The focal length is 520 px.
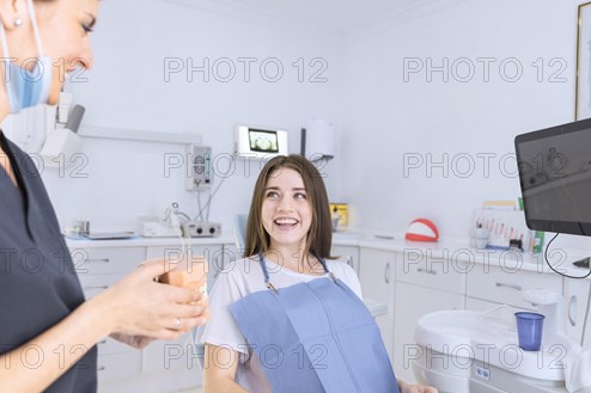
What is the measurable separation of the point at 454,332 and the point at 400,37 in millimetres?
2954

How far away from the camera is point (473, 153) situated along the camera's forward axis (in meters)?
3.47

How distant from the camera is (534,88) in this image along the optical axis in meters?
3.15

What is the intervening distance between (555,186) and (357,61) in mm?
3476

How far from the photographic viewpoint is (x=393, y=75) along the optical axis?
404 centimetres

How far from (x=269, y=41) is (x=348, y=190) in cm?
138

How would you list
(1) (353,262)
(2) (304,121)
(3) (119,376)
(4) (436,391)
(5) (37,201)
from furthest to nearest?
(2) (304,121) → (1) (353,262) → (3) (119,376) → (4) (436,391) → (5) (37,201)

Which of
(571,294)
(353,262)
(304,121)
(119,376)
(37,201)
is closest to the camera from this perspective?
(37,201)

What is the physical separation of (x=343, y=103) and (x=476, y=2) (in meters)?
1.36

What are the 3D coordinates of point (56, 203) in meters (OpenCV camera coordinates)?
(-1.49, 0.05, 3.18)

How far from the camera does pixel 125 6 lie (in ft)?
11.1

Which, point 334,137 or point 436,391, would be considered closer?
point 436,391

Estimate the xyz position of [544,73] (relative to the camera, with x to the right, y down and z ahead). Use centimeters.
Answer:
(148, -73, 310)

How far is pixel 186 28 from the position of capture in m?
3.67

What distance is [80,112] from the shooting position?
3082 mm

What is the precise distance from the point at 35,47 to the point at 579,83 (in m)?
2.97

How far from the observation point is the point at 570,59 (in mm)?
2989

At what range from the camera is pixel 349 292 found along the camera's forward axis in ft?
5.35

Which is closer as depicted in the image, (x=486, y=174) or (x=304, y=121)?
(x=486, y=174)

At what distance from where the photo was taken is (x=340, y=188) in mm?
4470

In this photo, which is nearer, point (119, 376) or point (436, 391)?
point (436, 391)

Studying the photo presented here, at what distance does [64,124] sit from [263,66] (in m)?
1.63

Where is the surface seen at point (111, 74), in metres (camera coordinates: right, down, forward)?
(-1.21, -0.80, 3.36)
